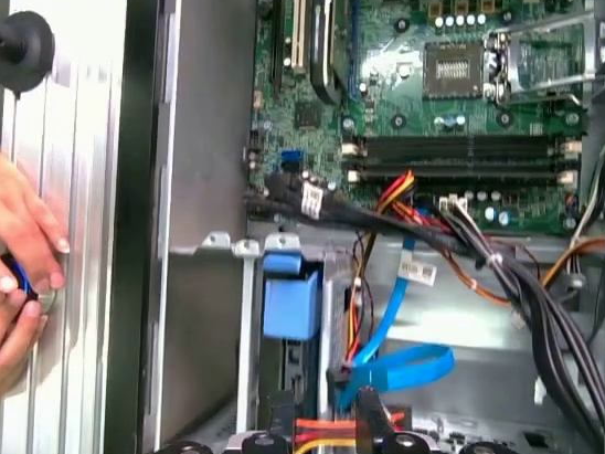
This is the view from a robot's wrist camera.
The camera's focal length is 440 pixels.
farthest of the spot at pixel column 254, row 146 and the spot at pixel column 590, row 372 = the spot at pixel column 254, row 146
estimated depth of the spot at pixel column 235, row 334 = 14.0 in
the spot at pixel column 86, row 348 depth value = 16.6 in
